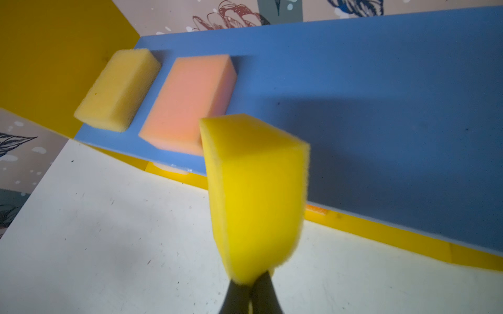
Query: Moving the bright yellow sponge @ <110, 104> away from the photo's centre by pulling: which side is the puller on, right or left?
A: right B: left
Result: B: left
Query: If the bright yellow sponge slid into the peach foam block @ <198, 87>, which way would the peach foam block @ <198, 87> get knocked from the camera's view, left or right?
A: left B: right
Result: B: right
